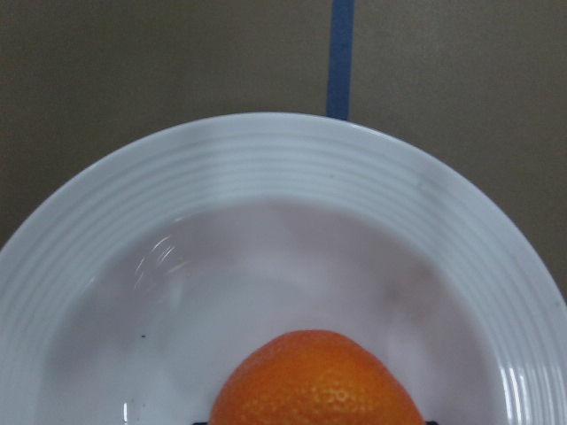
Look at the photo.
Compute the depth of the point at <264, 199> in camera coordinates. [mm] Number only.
152
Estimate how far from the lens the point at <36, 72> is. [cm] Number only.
18.2
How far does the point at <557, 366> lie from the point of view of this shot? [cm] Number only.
14.0
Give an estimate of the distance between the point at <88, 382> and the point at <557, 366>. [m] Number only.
0.165
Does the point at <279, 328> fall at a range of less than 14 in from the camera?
yes
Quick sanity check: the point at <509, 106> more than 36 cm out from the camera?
no
